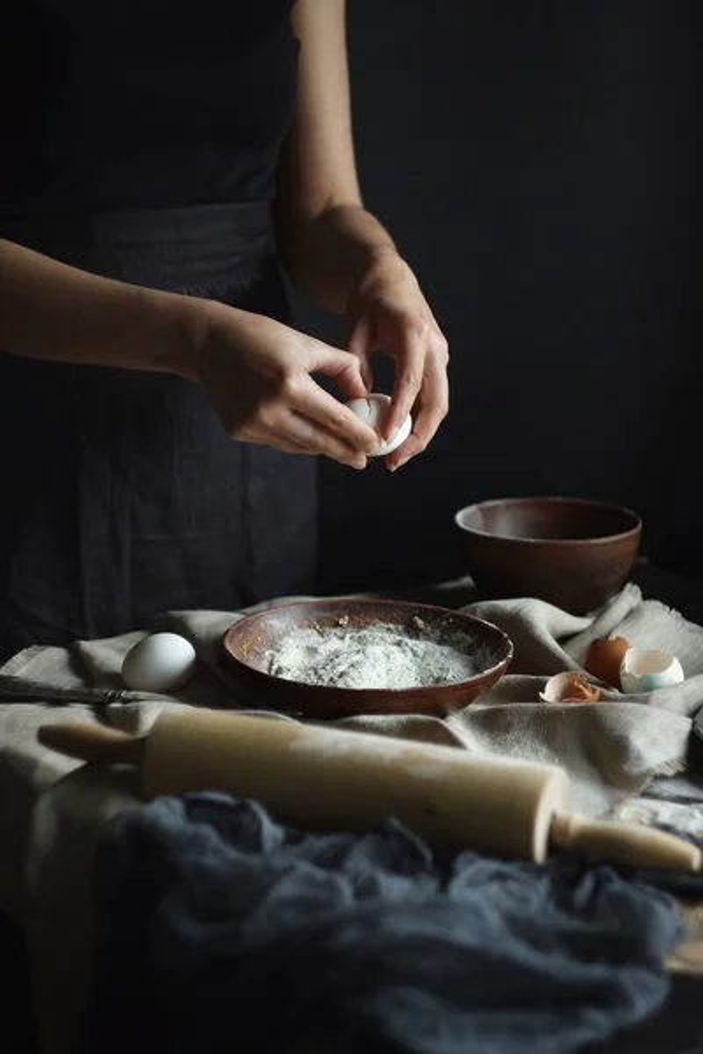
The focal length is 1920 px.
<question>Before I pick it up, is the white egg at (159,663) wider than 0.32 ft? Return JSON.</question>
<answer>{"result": false}</answer>
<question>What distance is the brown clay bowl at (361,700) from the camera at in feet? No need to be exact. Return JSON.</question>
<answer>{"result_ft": 4}</answer>
